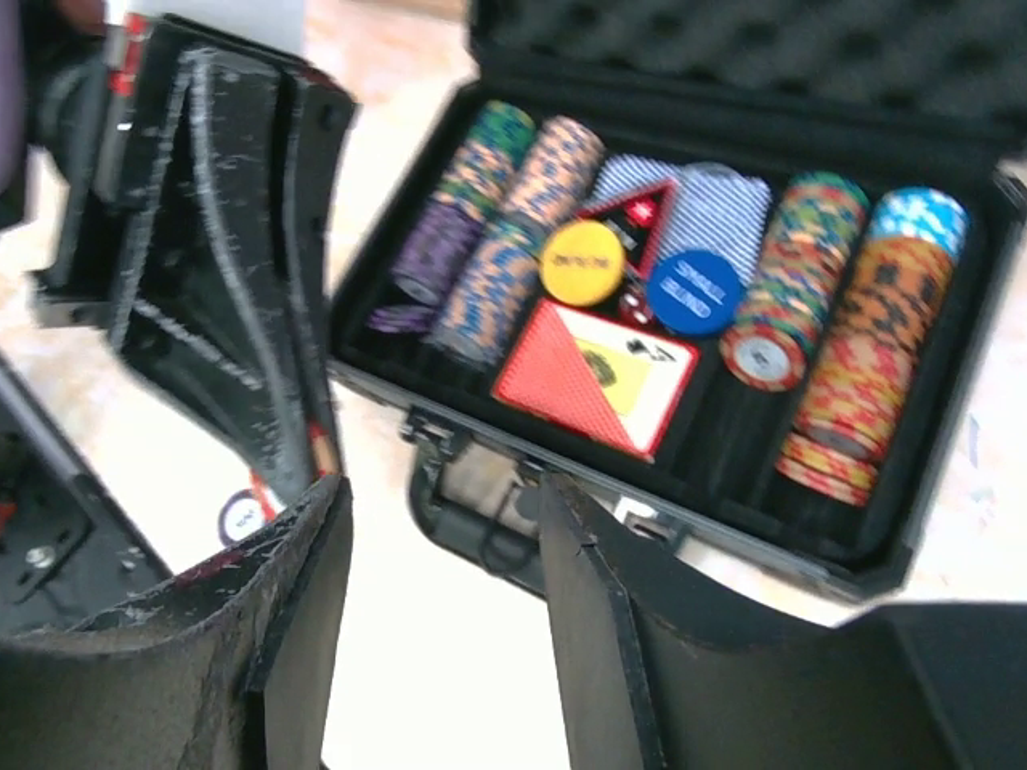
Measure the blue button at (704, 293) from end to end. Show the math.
True size ≈ 4.9 cm
Edges: (647, 293), (743, 293)
Apparent size = 743 - 647 = 96 px
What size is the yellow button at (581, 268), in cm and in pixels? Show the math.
True size ≈ 5.0 cm
Edges: (576, 306), (588, 220)
Apparent size = √((588 - 576)² + (306 - 220)²) = 87 px
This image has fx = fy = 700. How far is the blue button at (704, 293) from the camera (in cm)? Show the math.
Distance = focal length × true size / apparent size = 700 × 4.9 / 96 = 35.7 cm
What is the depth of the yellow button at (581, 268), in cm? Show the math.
Distance = focal length × true size / apparent size = 700 × 5.0 / 87 = 40.2 cm
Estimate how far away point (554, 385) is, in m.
0.37
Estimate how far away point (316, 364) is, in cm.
20.2
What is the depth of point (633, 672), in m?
0.07
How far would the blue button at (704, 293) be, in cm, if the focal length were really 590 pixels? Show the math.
Distance = focal length × true size / apparent size = 590 × 4.9 / 96 = 30.1 cm
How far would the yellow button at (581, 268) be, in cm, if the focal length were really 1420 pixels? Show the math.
Distance = focal length × true size / apparent size = 1420 × 5.0 / 87 = 81.6 cm
